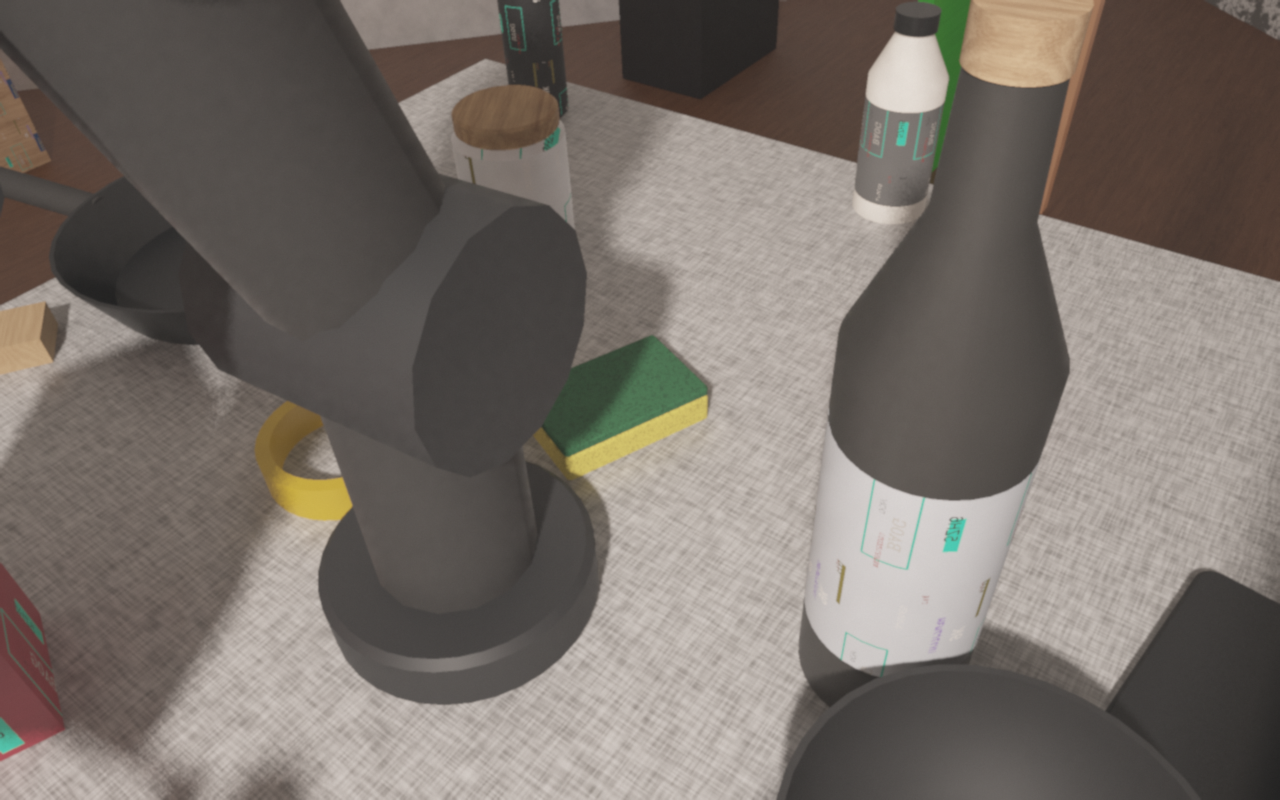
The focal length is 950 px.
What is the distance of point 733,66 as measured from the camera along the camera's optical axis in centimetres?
299.9

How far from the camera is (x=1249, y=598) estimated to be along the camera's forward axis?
45.4cm

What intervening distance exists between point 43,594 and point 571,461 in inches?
11.05

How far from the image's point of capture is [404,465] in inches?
14.52

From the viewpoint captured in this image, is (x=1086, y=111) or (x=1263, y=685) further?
(x=1086, y=111)

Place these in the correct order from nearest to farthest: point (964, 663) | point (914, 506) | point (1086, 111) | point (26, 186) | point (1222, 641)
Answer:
point (914, 506) < point (964, 663) < point (1222, 641) < point (26, 186) < point (1086, 111)

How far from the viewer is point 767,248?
708 millimetres

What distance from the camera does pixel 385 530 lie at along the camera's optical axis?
400mm

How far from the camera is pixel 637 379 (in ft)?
1.846

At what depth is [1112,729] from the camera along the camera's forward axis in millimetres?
355

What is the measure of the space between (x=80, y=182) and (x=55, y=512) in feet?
8.407

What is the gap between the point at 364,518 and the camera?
0.406 m

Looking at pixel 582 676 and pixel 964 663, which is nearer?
pixel 964 663

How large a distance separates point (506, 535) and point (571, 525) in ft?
0.176

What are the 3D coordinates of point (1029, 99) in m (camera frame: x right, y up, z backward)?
(0.102, 0.079, -0.250)

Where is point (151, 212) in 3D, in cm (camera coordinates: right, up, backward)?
(-38.2, 14.7, -74.5)

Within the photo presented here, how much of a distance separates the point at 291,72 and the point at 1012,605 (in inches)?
15.59
